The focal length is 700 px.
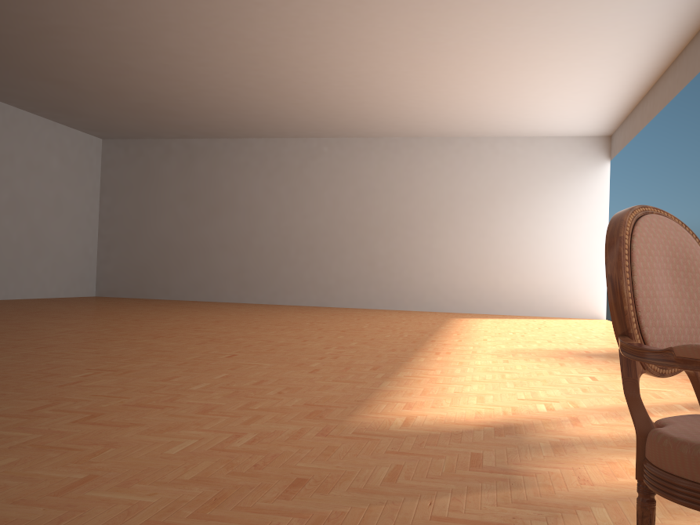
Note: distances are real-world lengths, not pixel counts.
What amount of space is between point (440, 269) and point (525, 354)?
28.8 ft

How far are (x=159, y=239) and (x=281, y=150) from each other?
377cm

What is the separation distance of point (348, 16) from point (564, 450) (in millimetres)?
6959

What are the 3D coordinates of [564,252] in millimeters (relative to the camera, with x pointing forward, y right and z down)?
(15320, 4717, -215)

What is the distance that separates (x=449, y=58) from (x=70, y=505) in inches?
365

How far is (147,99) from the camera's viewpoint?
43.9ft

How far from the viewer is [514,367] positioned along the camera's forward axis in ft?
19.8

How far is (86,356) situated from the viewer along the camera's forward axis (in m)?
5.68

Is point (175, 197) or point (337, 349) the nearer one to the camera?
point (337, 349)

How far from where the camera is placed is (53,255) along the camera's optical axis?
51.8ft

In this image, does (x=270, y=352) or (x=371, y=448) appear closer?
(x=371, y=448)

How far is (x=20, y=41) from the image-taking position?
1011cm

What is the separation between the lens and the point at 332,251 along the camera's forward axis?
16352 millimetres

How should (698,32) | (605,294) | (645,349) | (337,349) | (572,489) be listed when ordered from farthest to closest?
(605,294) > (698,32) > (337,349) > (572,489) > (645,349)

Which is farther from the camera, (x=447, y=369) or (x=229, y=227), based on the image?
(x=229, y=227)

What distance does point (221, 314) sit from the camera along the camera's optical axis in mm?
11928

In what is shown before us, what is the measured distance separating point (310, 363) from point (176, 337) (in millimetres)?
2428

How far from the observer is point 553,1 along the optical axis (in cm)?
808

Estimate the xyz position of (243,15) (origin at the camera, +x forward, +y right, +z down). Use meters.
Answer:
(8.81, -1.35, -3.14)

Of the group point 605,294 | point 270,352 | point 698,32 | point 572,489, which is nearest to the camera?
point 572,489

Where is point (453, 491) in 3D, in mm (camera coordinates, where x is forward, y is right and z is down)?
(2405, 357, 792)

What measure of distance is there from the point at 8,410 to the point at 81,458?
3.54 feet

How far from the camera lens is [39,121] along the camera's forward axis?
49.7 feet
